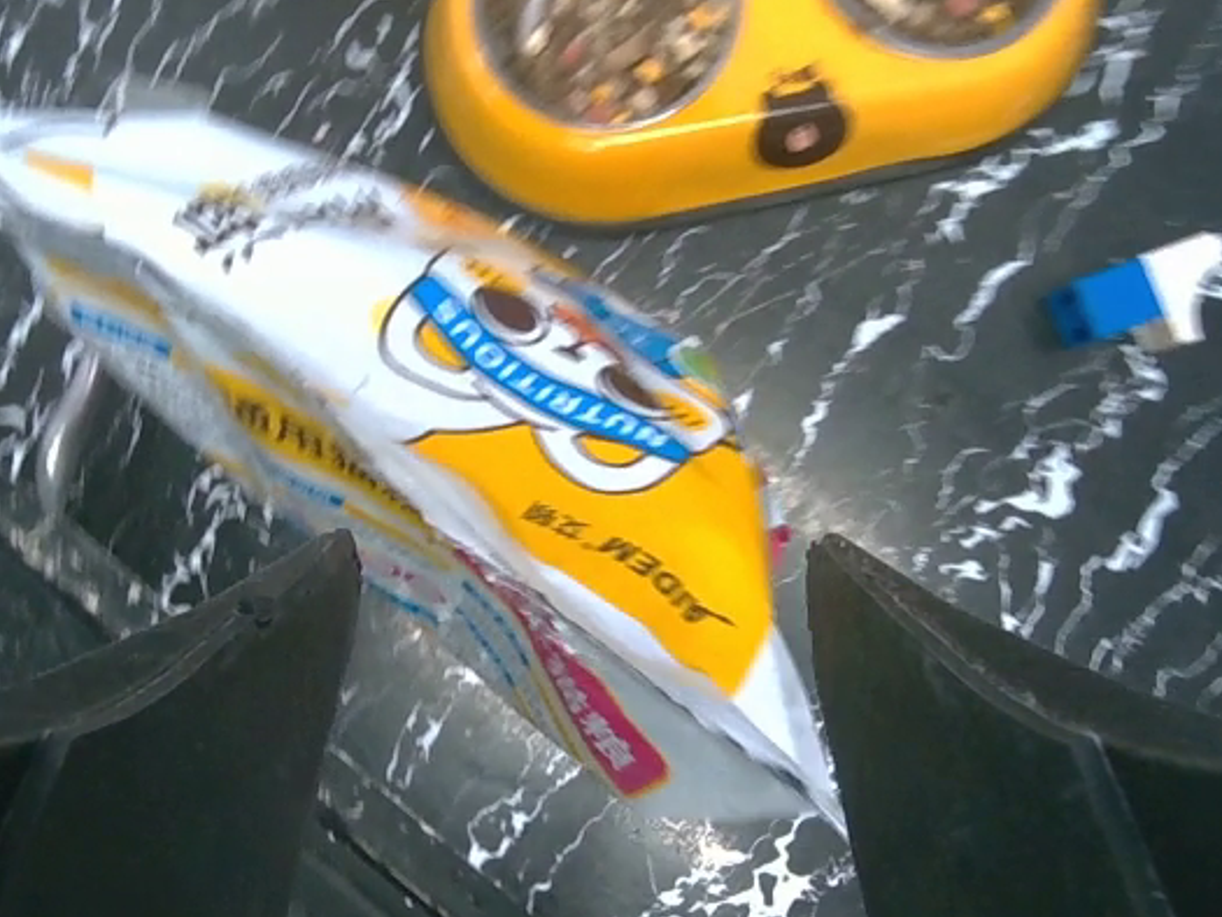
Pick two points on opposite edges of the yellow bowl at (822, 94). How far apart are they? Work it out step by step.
Physical size ≈ 35.6 cm
Edge pixels: (424, 46), (1088, 46)
Size in the image = 1088 - 424 = 664 px
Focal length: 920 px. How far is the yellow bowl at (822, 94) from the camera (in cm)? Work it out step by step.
Depth = focal length · physical size / size in the image = 920 · 35.6 / 664 = 49.3 cm
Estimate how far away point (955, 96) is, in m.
0.46
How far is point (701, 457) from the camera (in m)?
0.27
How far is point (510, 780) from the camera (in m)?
0.48
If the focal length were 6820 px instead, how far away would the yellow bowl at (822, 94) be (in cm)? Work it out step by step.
Depth = focal length · physical size / size in the image = 6820 · 35.6 / 664 = 365.7 cm
